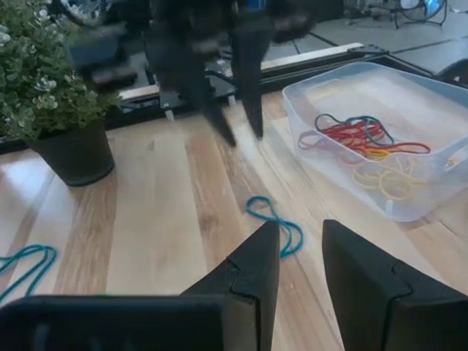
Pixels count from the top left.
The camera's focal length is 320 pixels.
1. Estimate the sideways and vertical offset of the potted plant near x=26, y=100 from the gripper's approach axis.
left 232 mm / up 20 mm
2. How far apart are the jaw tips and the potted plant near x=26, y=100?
about 304 mm
